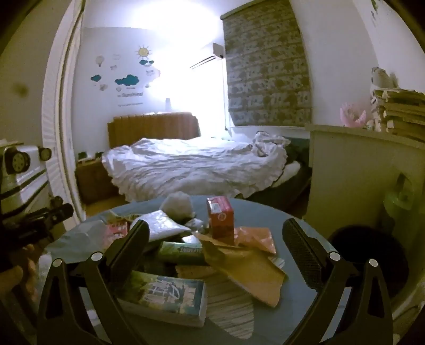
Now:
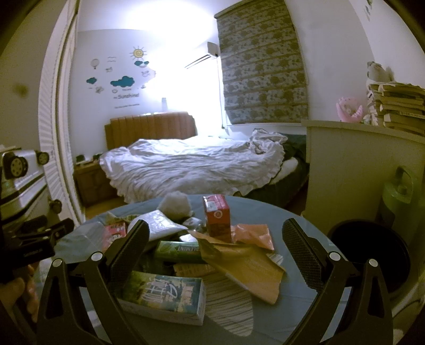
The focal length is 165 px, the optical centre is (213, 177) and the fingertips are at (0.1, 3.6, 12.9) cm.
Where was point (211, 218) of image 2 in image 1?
[214, 220]
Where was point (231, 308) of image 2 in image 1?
[232, 310]
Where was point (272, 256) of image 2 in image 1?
[274, 260]
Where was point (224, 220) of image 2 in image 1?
[227, 223]
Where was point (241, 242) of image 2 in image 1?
[243, 245]
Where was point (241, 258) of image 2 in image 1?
[243, 261]
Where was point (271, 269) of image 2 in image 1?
[272, 272]
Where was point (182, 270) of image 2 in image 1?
[183, 271]
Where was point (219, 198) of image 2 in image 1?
[223, 201]
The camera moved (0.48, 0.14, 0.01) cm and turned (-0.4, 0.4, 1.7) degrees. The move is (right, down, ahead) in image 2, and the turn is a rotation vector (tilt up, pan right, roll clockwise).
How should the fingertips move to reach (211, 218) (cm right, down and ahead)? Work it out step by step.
In image 1: (214, 220)
Lens distortion: small
Corrected for the turn = (214, 220) rotated by (0.4, -0.4, -1.7) degrees = (214, 219)
Parallax in x = 214 - 211 = 3 px, too small to triangulate
Depth ≈ 21.5 cm
Right of the camera ≈ -0.3 cm
Down from the camera ≈ 5.5 cm
From the fingertips = (right, down, depth) - fingertips = (-0.3, 5.5, 21.5) - (0.1, 3.6, 12.9) = (-0.4, 1.9, 8.6) cm
Is that point where the fingertips would close? no
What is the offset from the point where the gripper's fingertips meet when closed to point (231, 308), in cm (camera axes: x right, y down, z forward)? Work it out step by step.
In image 1: (232, 310)
Lens distortion: too large to triangulate
Depth ≈ 14.5 cm
Right of the camera ≈ 2.1 cm
Down from the camera ≈ 15.0 cm
From the fingertips = (right, down, depth) - fingertips = (2.1, 15.0, 14.5) - (0.1, 3.6, 12.9) = (2.0, 11.4, 1.6) cm
Is that point where the fingertips would close? no
